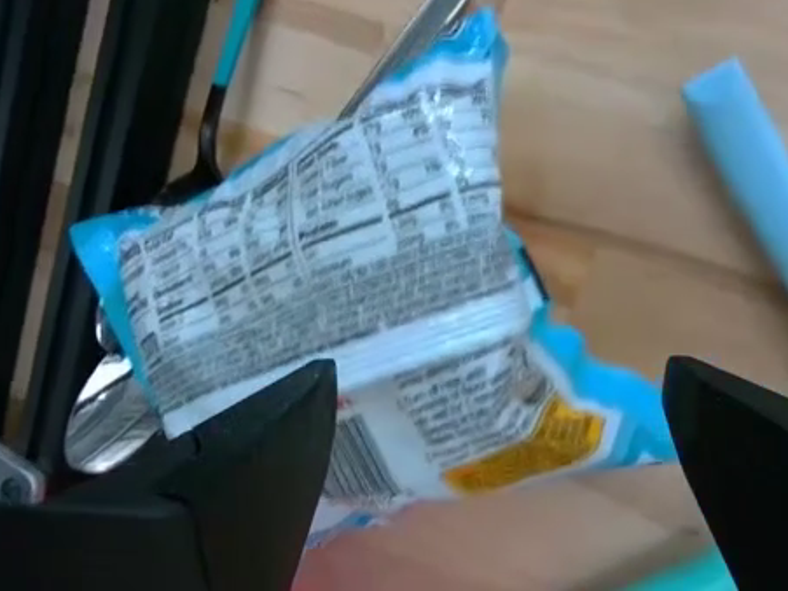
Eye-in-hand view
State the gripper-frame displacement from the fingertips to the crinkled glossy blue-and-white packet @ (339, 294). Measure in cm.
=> left: 3.4, up: 1.2, forward: 1.6
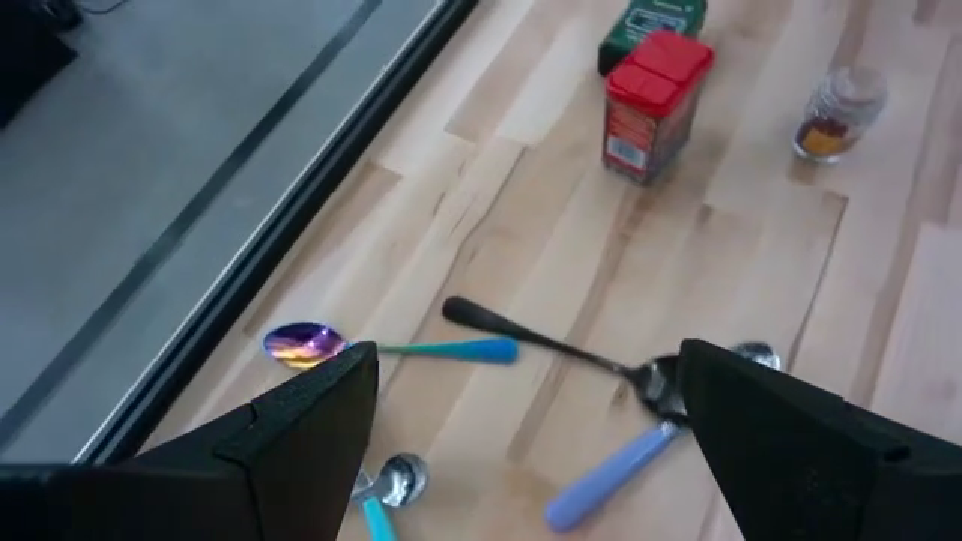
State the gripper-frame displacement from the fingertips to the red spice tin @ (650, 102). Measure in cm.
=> right: 9.1, up: 5.4, forward: 22.2
